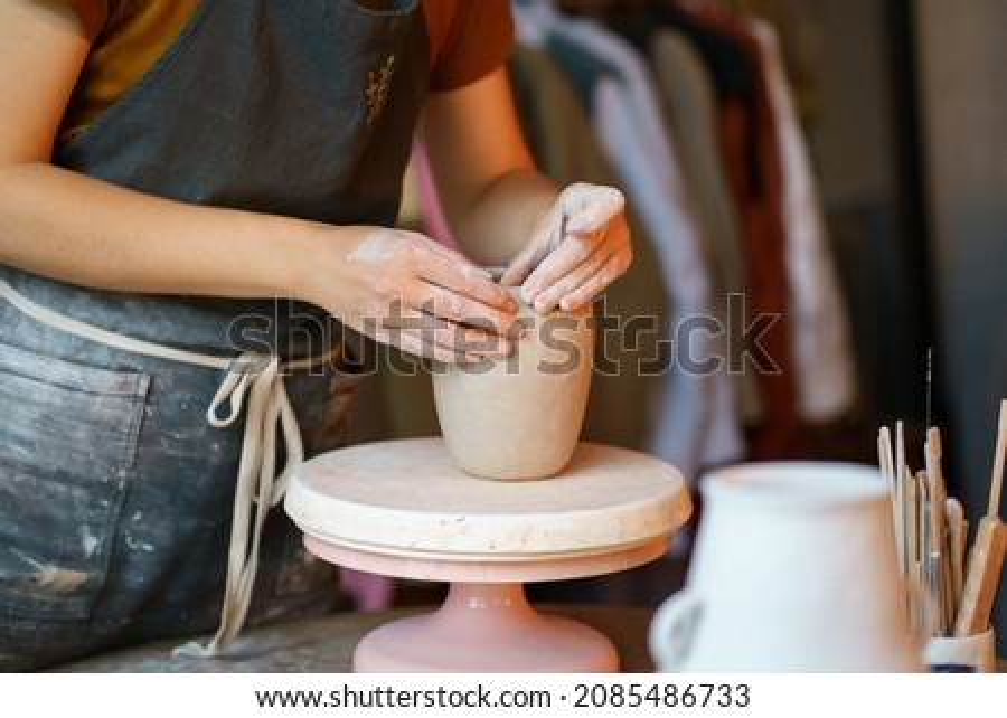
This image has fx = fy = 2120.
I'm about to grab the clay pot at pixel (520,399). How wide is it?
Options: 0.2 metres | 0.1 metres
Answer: 0.1 metres
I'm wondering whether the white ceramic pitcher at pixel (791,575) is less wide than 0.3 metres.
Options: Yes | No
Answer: Yes
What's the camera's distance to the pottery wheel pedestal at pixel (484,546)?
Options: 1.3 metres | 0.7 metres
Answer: 1.3 metres
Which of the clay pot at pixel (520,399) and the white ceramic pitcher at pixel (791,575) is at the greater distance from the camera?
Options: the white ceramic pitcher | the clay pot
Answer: the clay pot
